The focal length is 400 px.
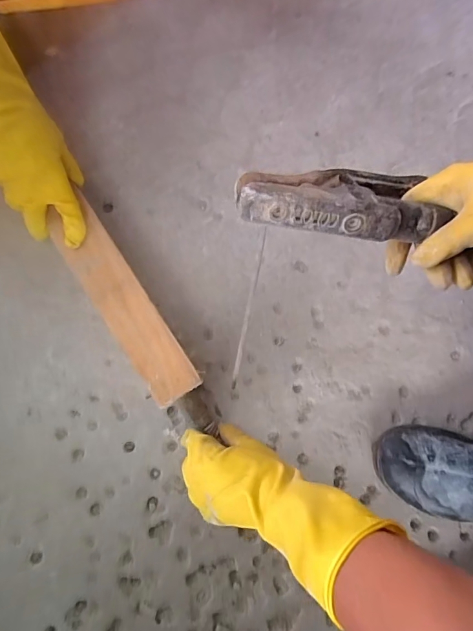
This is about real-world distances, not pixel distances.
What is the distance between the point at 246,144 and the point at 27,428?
467 mm

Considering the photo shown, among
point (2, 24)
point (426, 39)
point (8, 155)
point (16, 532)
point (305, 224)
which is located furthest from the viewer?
point (426, 39)

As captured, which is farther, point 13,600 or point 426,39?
point 426,39

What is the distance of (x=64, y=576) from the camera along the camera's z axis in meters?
0.467

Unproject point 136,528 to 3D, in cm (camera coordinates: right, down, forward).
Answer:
(-12.1, 25.9, 48.5)

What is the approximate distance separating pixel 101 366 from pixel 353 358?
0.331 metres

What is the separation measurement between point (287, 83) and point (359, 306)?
339 millimetres

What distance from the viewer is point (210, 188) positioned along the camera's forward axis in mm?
544

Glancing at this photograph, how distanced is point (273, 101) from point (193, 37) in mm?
147

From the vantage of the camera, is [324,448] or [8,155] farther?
[324,448]

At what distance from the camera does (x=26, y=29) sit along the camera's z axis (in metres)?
0.538

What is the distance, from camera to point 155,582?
0.476m

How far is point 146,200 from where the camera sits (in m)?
0.537

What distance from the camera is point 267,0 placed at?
0.587m

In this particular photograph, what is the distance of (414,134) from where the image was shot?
1.947 ft

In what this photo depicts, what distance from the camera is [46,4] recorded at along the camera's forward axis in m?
0.539

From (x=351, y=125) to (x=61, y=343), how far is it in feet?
1.653

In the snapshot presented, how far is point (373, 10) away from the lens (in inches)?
24.16

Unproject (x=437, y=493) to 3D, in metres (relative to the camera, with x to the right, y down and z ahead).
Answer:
(0.245, 0.217, 0.486)

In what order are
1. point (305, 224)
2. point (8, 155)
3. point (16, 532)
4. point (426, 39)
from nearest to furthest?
point (305, 224) → point (8, 155) → point (16, 532) → point (426, 39)

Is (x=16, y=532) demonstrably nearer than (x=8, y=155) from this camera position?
No

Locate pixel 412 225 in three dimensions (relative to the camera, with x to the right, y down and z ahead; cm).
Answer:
(15.0, -7.7, 34.1)

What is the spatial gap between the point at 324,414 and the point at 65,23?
0.640m
